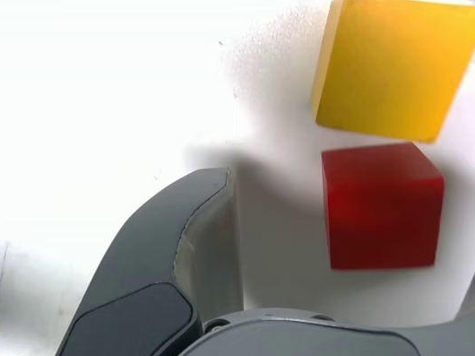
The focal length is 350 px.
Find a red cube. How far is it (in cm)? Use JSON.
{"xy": [381, 205], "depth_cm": 12.5}
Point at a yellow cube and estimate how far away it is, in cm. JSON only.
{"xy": [395, 64], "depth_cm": 10.5}
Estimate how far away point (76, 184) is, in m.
0.193
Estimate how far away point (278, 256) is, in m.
0.194
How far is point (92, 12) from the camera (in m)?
0.149
